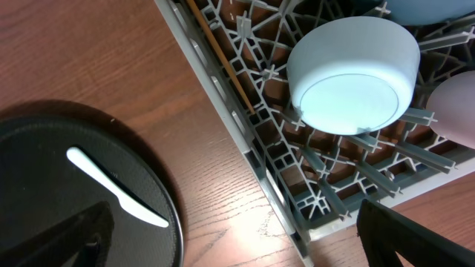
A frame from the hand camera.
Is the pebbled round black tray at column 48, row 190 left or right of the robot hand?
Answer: Left.
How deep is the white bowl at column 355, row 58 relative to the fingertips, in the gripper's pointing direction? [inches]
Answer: Approx. 4.7 inches.
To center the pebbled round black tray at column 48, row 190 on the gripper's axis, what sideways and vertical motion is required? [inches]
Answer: 10.9 inches left, then 6.0 inches down.
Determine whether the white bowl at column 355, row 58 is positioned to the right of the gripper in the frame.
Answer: Yes.
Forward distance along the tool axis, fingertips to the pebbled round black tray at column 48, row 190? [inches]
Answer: Approx. 8.3 inches.
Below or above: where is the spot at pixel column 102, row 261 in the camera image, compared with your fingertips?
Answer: Below.
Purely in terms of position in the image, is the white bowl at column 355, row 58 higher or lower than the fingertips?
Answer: Higher.
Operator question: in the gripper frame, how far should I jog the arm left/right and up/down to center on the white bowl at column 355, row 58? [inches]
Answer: 3.6 inches right, then 1.8 inches up.
